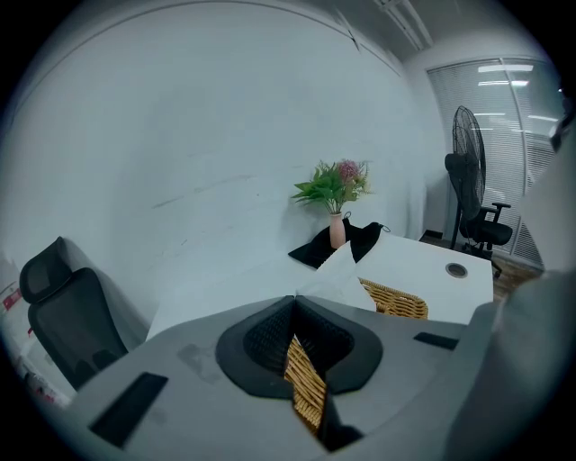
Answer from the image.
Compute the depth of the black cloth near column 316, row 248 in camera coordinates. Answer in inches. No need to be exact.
About 18 inches
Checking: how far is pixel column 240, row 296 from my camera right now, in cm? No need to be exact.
About 34 centimeters
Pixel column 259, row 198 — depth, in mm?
About 432 millimeters
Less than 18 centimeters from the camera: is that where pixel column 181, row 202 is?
Nope
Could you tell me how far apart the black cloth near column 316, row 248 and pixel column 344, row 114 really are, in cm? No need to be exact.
About 65 centimeters
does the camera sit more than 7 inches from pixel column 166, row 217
Yep
